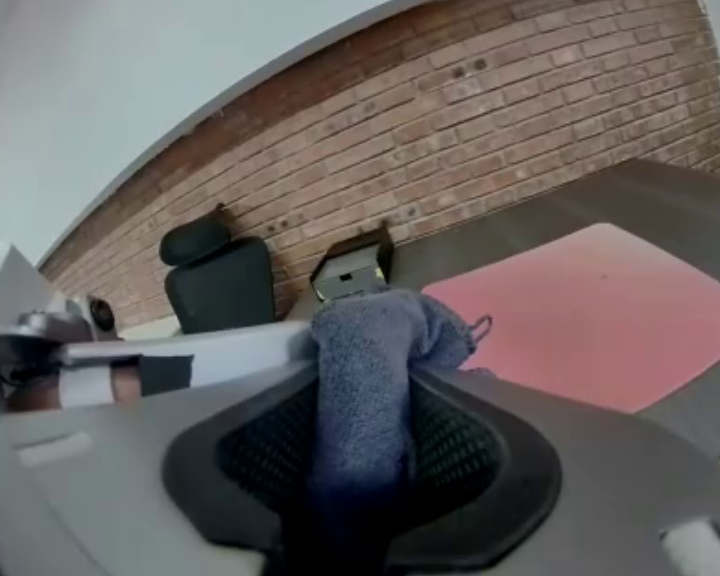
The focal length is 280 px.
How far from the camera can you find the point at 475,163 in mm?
747

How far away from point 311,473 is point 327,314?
0.062m

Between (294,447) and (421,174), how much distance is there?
83.6 centimetres

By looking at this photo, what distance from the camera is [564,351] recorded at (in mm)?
320

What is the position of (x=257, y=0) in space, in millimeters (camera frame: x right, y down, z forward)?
(-298, -771, 485)

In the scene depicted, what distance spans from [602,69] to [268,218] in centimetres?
125.2

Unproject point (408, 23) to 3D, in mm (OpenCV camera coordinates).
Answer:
(144, -756, 568)

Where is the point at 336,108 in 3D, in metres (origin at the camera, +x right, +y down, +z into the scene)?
(-0.075, -0.549, 0.735)

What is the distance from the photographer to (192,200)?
99.1 cm

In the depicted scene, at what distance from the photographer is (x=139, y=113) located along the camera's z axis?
2.313ft

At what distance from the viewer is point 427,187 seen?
2.659 ft

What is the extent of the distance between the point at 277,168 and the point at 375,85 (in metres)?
0.428

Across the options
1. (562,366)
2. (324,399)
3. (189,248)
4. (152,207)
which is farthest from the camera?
(152,207)

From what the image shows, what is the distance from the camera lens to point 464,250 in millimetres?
687

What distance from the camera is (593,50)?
1.608 feet

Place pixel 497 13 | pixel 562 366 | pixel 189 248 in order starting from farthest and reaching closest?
pixel 189 248 → pixel 497 13 → pixel 562 366

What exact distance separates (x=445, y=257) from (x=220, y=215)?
0.742 m

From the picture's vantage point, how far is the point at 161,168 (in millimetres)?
950

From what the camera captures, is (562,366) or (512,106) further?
(512,106)

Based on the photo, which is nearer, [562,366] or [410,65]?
[562,366]

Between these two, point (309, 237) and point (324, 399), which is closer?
point (324, 399)

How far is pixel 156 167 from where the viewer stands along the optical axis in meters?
0.951

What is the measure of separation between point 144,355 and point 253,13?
90.8 cm
